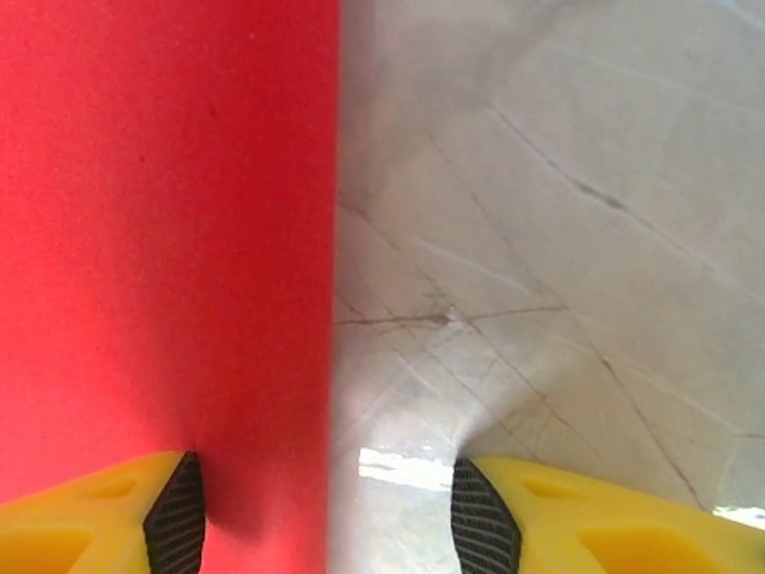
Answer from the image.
What's the depth of the red sheet at (60, 40) in this frame? Answer in a sentence. Answer: The estimated depth of the red sheet at (60, 40) from the camera is 77 mm.
To aim at the red sheet at (60, 40), where should the TCP go, across and up or down? Answer in a sentence. Answer: The horizontal and vertical correction to target the red sheet at (60, 40) is 32 mm left and 58 mm up.
